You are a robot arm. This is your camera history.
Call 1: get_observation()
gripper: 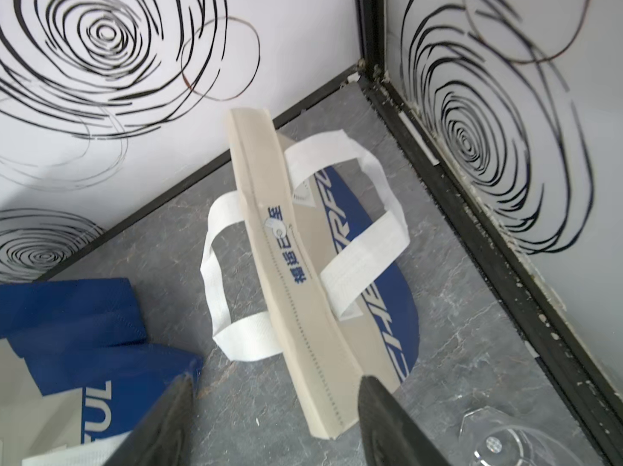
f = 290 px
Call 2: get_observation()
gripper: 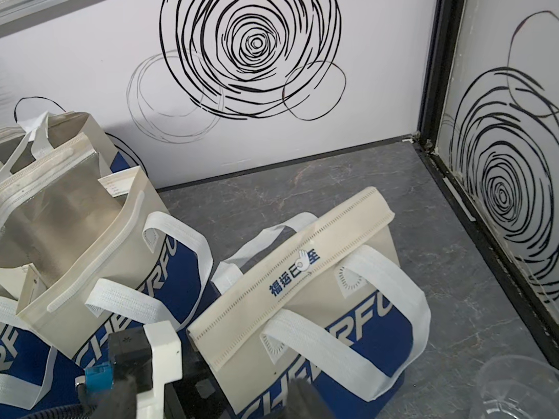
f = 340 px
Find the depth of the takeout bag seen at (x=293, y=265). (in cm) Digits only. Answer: 28.0
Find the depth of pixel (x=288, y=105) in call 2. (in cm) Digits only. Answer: 71.9
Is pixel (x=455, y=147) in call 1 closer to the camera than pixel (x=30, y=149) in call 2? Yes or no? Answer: no
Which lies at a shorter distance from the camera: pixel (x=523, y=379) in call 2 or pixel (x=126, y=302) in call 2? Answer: pixel (x=126, y=302) in call 2
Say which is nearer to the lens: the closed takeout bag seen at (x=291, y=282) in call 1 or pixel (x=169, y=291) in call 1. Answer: closed takeout bag seen at (x=291, y=282) in call 1
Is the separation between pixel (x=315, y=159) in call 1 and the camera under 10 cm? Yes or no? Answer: no
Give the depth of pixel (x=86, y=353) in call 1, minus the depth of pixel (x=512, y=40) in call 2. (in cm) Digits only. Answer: -22.6
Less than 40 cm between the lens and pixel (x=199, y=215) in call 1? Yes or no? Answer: no
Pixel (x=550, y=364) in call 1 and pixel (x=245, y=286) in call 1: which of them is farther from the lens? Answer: pixel (x=245, y=286) in call 1
